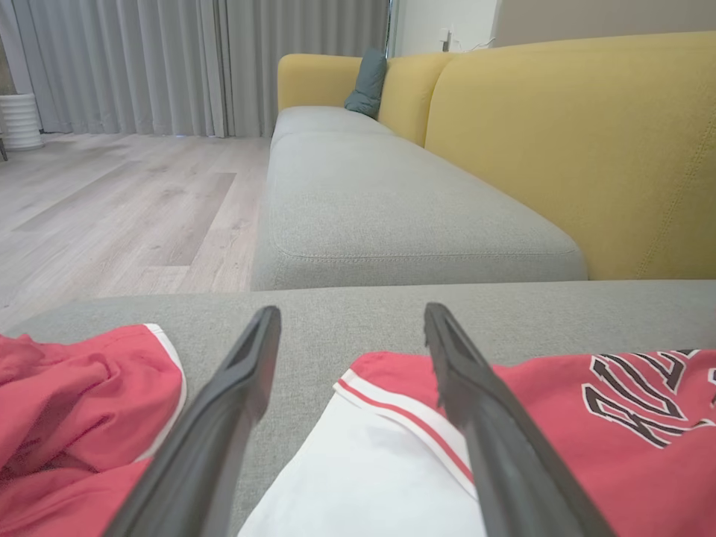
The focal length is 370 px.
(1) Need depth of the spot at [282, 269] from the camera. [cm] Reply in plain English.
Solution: The spot at [282, 269] has a depth from the camera of 54.2 cm.
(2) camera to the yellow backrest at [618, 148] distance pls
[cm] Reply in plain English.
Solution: From the lens, the yellow backrest at [618, 148] is about 62.6 cm away.
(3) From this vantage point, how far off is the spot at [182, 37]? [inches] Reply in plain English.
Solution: The distance from the camera to the spot at [182, 37] is 119.1 in.
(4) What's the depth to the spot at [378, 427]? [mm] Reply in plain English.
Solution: From where the picture was taken, the spot at [378, 427] is about 205 mm away.
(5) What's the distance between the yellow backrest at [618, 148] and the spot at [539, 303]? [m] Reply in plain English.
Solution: The direct distance between the yellow backrest at [618, 148] and the spot at [539, 303] works out to 0.435 m.
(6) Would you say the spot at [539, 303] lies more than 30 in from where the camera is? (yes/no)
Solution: No
